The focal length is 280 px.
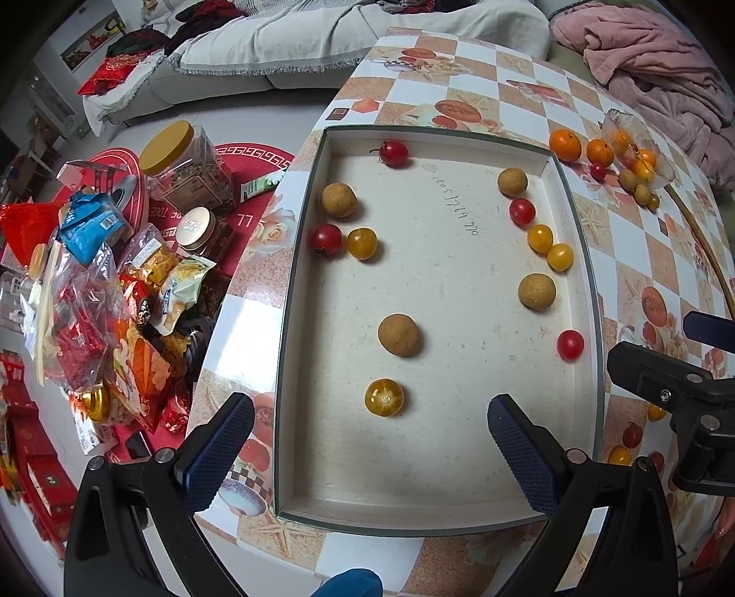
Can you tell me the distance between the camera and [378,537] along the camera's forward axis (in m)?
0.151

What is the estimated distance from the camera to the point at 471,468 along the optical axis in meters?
0.162

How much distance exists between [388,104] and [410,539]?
405 mm

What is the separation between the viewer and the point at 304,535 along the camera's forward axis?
0.153 metres

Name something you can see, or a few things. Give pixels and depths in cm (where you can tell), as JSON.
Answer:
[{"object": "yellow tomato", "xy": [383, 397], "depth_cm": 15.8}, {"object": "grey sofa", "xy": [321, 41]}, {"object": "shallow beige tray", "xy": [294, 256], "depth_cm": 17.1}]

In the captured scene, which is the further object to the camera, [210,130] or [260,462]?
[210,130]

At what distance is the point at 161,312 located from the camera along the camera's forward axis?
1.082ft

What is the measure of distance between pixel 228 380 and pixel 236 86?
133.8cm

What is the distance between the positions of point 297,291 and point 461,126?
243 mm

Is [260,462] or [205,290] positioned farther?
[205,290]

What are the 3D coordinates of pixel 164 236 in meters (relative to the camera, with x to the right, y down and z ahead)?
(-0.437, -0.164, 0.468)

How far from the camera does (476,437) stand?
167 mm

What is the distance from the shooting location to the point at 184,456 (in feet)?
0.202

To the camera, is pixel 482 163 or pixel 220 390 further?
pixel 482 163

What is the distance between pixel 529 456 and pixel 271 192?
1.716ft

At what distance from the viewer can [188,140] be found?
30.2 cm

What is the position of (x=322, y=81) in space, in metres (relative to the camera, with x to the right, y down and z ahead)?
(-0.178, -0.869, 0.782)

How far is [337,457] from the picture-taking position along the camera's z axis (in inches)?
6.68
